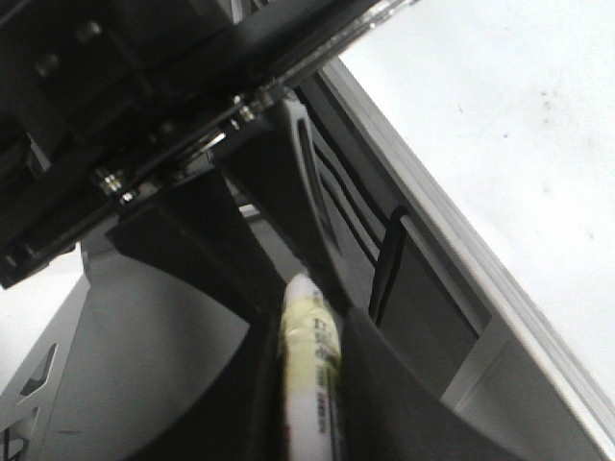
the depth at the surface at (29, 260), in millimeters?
146 mm.
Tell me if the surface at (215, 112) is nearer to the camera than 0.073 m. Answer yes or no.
No.
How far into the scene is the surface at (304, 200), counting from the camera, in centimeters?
13.2 cm.
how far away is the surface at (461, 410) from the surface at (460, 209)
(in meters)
0.258 m.
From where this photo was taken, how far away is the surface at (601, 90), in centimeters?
28.0 cm.
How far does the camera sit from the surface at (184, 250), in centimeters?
13.1 cm.
